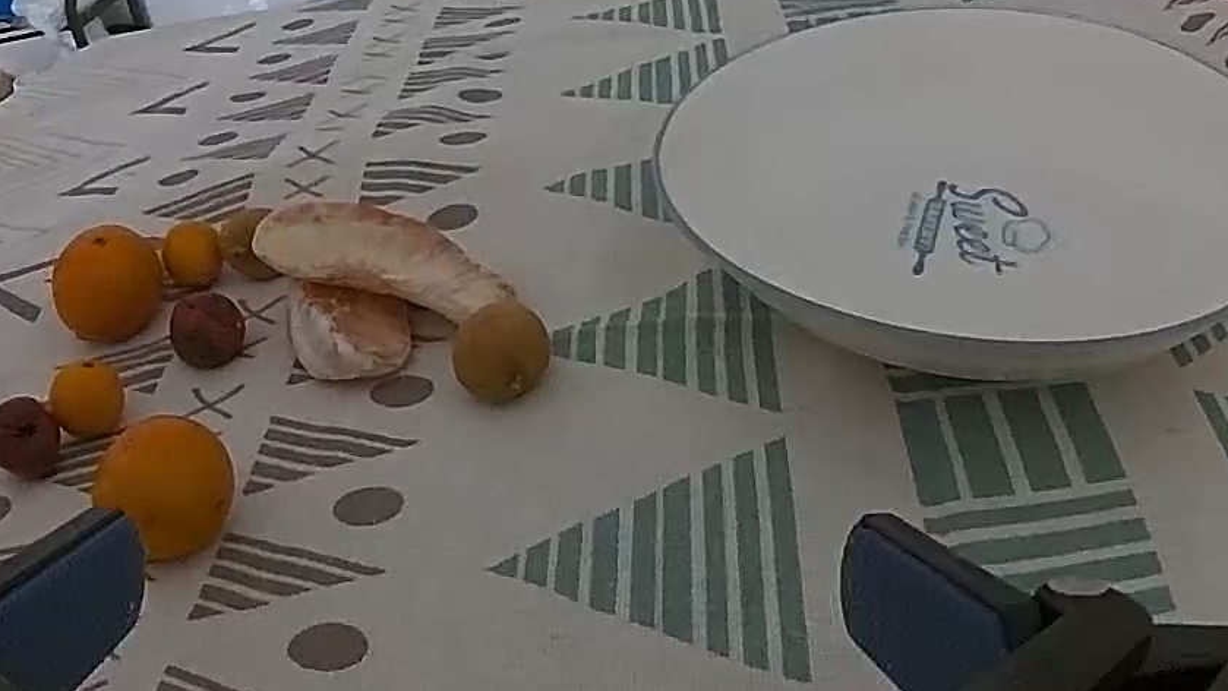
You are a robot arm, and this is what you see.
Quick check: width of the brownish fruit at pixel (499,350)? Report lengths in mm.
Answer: Around 28 mm across.
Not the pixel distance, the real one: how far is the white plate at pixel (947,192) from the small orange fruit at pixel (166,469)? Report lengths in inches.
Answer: That's roughly 10.1 in.
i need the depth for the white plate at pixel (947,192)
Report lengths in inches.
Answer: The depth is 13.4 in.
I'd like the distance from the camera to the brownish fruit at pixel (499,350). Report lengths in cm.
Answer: 29.8 cm, roughly.
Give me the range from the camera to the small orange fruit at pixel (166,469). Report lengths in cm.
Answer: It's 26.5 cm away.
